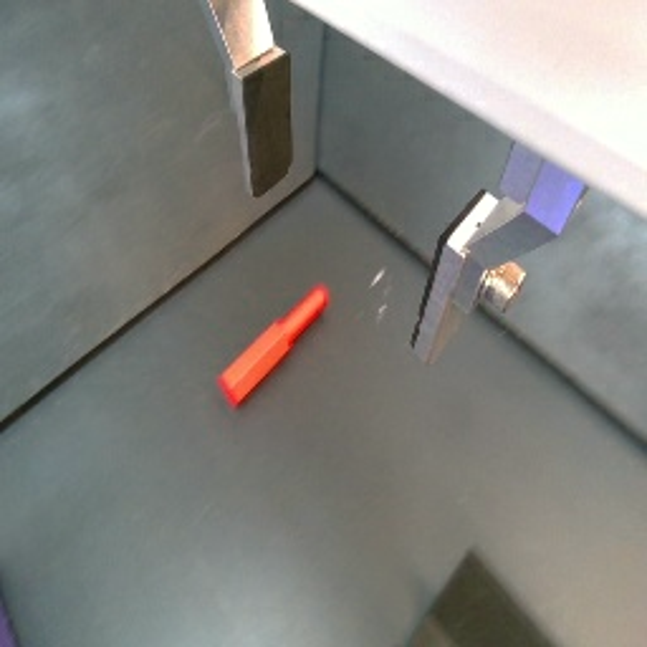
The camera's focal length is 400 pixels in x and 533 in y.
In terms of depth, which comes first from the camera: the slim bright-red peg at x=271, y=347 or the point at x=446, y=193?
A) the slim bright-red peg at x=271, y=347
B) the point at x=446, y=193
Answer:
A
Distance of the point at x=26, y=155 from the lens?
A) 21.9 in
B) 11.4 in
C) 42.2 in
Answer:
B
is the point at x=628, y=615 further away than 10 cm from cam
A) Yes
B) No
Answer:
A
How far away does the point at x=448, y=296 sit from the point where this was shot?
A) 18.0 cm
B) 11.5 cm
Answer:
B
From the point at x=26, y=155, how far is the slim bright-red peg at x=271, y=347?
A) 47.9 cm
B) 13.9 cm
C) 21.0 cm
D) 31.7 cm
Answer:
C
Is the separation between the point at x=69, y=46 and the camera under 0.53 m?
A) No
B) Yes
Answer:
B
